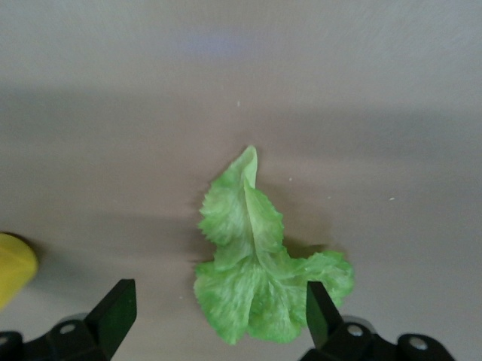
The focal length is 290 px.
[request] If the image were cropped to keep only x >= width / 2, would the yellow bottle at (19, 265) be cut out?
Options: no | yes
[reply] yes
[request] On which side of the yellow bottle at (19, 265), left or right as the camera sees it, should a brace go so it doesn't tip when the gripper pulls it sideways?
Options: left | right
[reply] right
